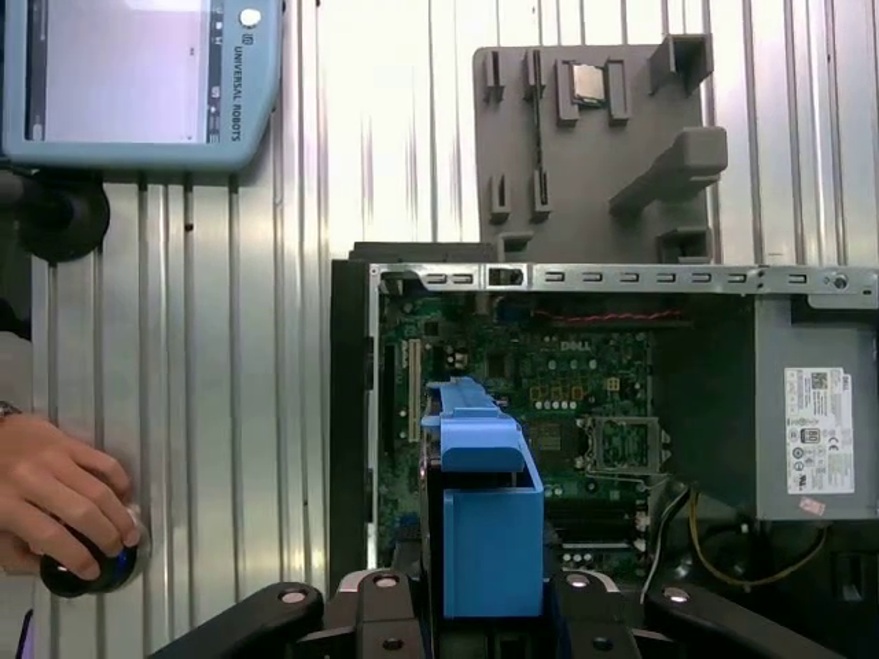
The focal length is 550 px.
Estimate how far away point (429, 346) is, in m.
0.459
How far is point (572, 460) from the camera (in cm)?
46.8
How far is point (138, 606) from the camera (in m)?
0.471
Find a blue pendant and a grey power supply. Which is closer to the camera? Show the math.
Blue pendant: pixel (136, 84), depth ≈ 45.8 cm
Grey power supply: pixel (809, 424), depth ≈ 33.4 cm
Depths: 33.4 < 45.8
Closer to the camera: grey power supply
